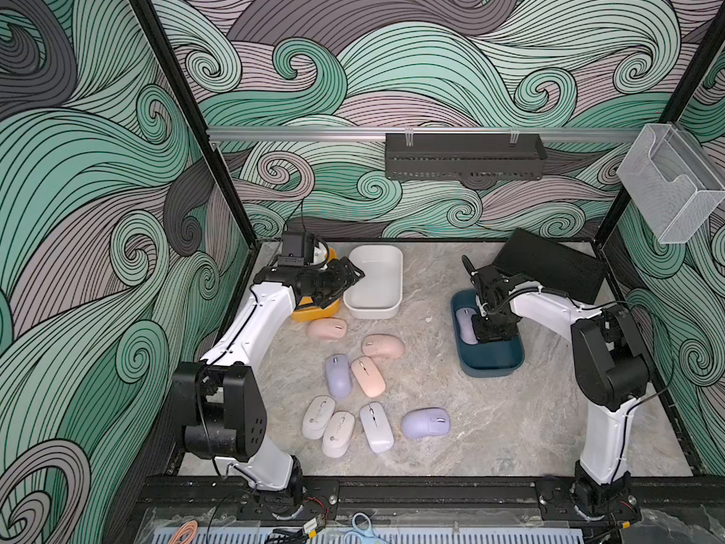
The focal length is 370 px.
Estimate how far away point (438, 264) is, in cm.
118.2
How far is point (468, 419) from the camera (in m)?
0.86
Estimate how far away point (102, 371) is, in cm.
67.8
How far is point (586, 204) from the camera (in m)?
1.18
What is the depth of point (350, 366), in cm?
92.8
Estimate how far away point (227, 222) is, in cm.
113.6
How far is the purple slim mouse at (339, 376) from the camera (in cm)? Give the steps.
Real size ≈ 10.6 cm
Edge pixels: (339, 354), (339, 398)
Apparent size = 398 - 354 = 44 px
Distance from the camera = focal length · real size / apparent size = 370 · 10.6 / 44 = 89.1 cm
